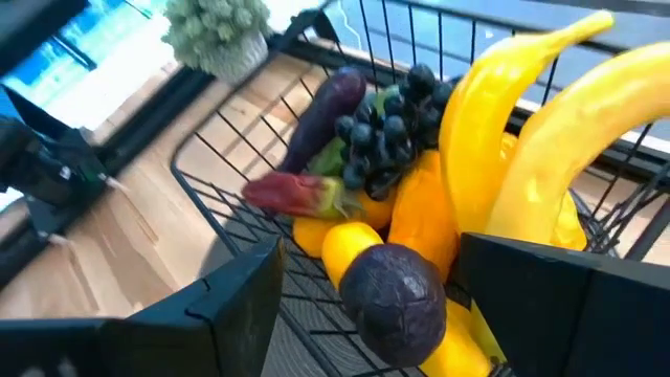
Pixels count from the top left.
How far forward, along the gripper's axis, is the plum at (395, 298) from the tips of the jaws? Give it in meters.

0.04 m.

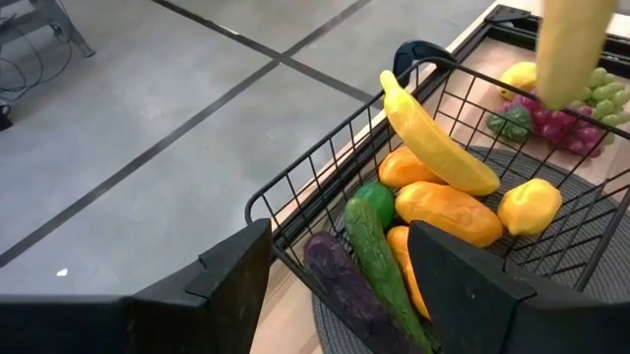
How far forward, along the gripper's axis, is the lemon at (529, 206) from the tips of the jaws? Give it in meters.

0.18 m.

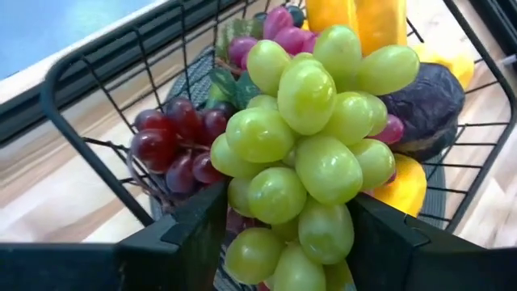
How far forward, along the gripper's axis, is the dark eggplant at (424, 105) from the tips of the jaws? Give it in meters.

0.05 m.

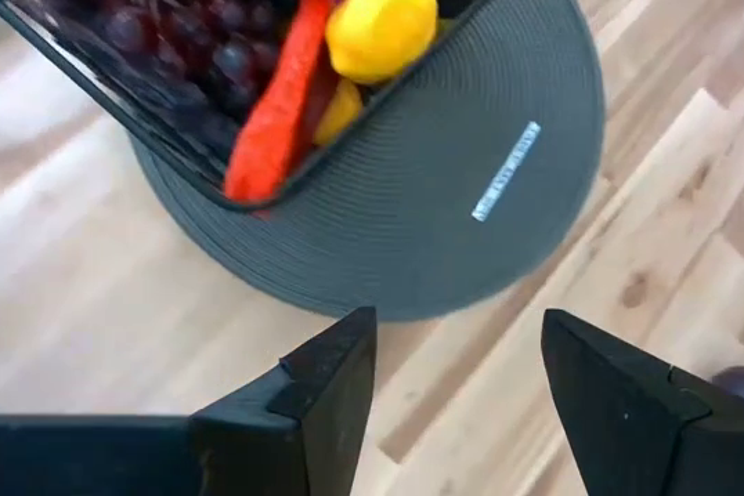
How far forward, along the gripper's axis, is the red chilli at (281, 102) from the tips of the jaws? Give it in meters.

0.14 m.

